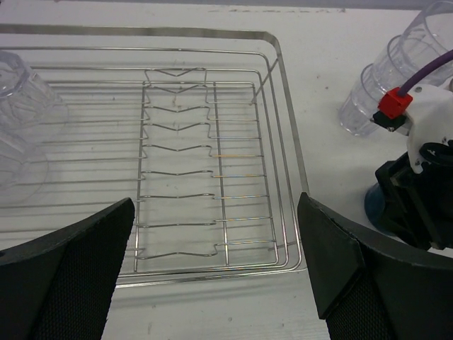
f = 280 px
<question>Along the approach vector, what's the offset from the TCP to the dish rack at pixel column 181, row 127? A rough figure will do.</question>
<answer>Something like 25cm.</answer>
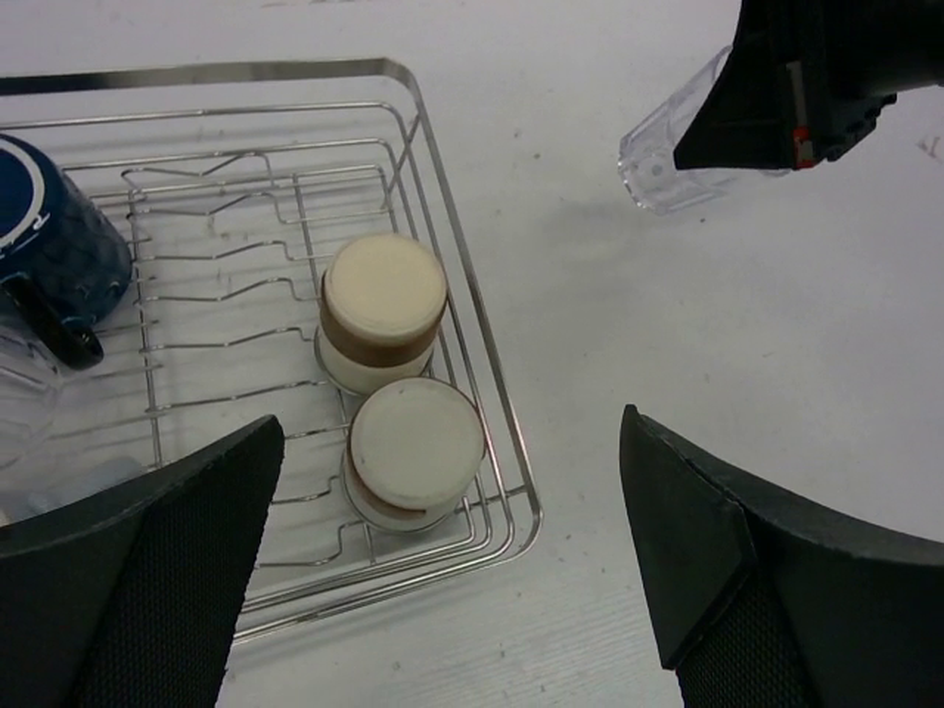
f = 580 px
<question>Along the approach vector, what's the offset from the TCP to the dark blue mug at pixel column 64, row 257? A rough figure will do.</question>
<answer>Something like 16cm.</answer>
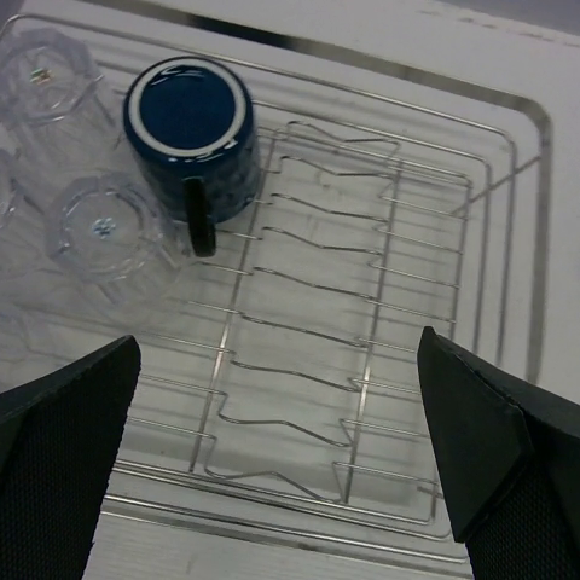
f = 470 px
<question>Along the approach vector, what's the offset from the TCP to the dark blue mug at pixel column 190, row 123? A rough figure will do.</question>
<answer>Something like 19cm.</answer>
